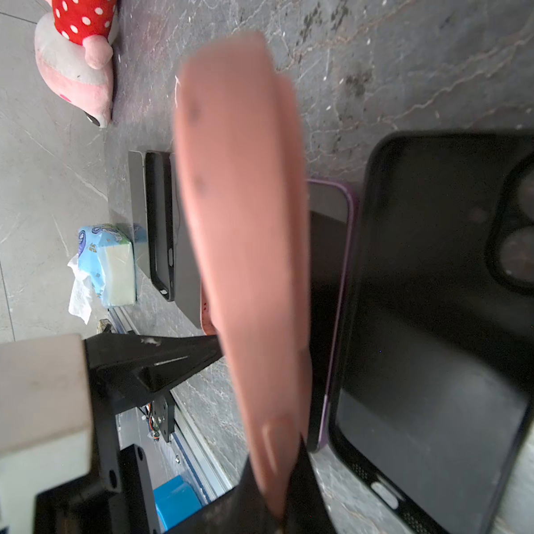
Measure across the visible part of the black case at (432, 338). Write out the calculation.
Actual size ≈ 15.7 cm
Edges: (373, 488), (516, 130)
Apparent size = √((516 − 373)² + (488 − 130)²) = 386 px
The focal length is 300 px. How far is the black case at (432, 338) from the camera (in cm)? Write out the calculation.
Distance from the camera = focal length × actual size ÷ apparent size = 300 × 15.7 ÷ 386 = 12.2 cm
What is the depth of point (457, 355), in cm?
11.3
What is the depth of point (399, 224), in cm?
12.5
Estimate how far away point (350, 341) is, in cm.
15.3
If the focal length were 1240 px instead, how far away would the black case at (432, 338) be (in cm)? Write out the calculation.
Distance from the camera = focal length × actual size ÷ apparent size = 1240 × 15.7 ÷ 386 = 50.4 cm
